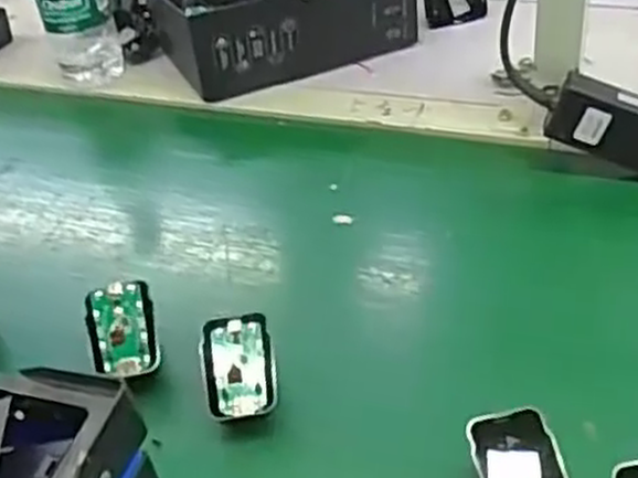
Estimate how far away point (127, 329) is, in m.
0.546
